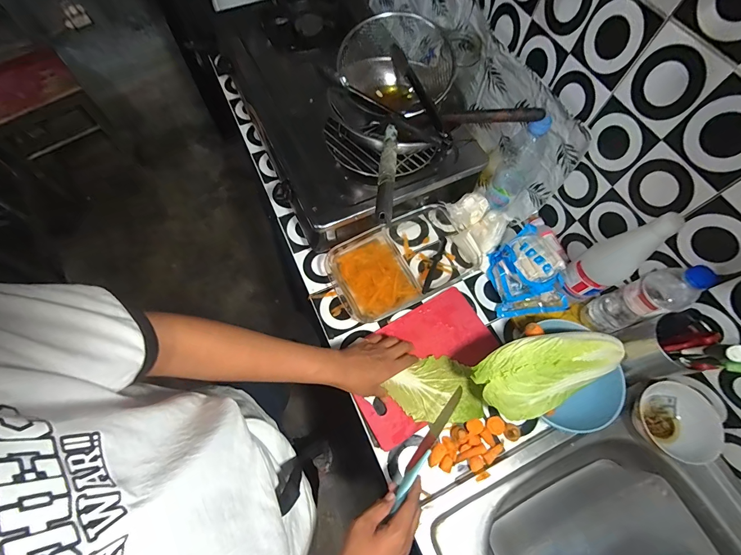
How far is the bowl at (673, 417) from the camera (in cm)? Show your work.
Edge pixels: (642, 390), (722, 454)
Real size: about 16.5 cm
Apparent size = sqrt((722 - 642)^2 + (454 - 390)^2) = 102 px
Focal length: about 340 px
Depth = focal length * real size / apparent size = 340 * 16.5 / 102 = 55.0 cm
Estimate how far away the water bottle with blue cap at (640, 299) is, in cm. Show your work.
Edge pixels: (579, 319), (717, 275)
Real size: about 23.6 cm
Apparent size = sqrt((717 - 579)^2 + (319 - 275)^2) = 145 px
Depth = focal length * real size / apparent size = 340 * 23.6 / 145 = 55.3 cm
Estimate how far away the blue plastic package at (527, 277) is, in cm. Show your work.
Edge pixels: (527, 224), (527, 315)
Real size: about 17.5 cm
Apparent size = 315 - 224 = 91 px
Depth = focal length * real size / apparent size = 340 * 17.5 / 91 = 65.4 cm
